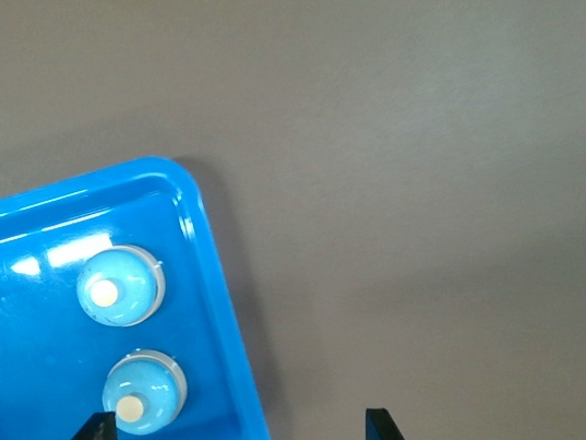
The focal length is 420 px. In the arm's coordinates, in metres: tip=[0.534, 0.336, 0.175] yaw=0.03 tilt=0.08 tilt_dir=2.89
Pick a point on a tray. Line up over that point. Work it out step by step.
Tray: at (0, 262)
Going straight down, the gripper lands at: (270, 317)
Error right in the image ≈ -0.221 m
Error up in the image ≈ 0.047 m
Image right, in the arm's axes = (cos(yaw), sin(yaw)) = (cos(0.03), sin(0.03)) = (1.000, 0.030)
Image up, in the arm's axes = (-sin(yaw), cos(yaw)) = (-0.030, 1.000)
Move = error right · image right + error up · image up = -0.221 · (1.000, 0.030) + 0.047 · (-0.030, 1.000) = (-0.222, 0.040) m
Goal = tip + move = (0.534, 0.336) + (-0.222, 0.040) = (0.312, 0.376) m
Length of the move = √((-0.222)² + 0.040²) = 0.226 m
Lined up before moving (within 0.02 m)? 0.226 ≥ 0.02, so no
